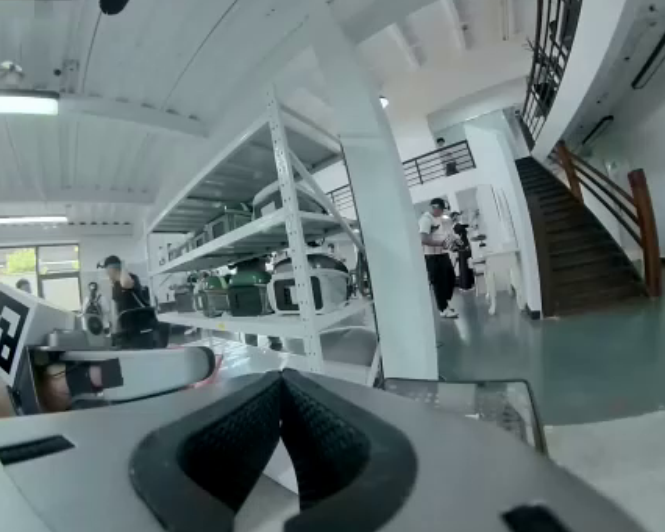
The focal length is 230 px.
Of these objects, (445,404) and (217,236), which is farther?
(217,236)

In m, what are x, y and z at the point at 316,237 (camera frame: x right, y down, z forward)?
(-0.095, -0.166, 1.388)

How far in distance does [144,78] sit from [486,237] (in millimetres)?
5638

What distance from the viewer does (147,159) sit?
193.3cm

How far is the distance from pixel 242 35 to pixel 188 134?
0.978 m

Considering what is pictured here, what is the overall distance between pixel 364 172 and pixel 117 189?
327.0cm

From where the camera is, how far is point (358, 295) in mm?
1243

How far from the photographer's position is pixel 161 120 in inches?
55.29

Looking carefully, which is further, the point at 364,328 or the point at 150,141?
the point at 150,141

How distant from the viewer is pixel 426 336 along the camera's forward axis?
3.491 feet

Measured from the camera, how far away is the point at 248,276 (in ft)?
3.696

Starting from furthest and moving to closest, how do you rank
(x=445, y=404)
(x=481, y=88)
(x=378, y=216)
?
(x=481, y=88)
(x=378, y=216)
(x=445, y=404)

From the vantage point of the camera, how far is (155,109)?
1353mm

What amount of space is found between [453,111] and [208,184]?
615.4 cm

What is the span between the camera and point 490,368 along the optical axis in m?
1.595

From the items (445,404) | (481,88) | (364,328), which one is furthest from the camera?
(481,88)

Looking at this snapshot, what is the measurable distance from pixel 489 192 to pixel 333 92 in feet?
12.622

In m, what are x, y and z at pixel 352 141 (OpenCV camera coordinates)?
(0.111, -0.599, 1.062)

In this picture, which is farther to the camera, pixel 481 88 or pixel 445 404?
pixel 481 88

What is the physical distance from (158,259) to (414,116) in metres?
6.162

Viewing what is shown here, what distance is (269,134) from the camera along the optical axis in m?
0.915

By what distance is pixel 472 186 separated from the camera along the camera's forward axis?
15.882 ft

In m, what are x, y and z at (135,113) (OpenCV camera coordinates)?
(-1.505, -1.207, 1.215)
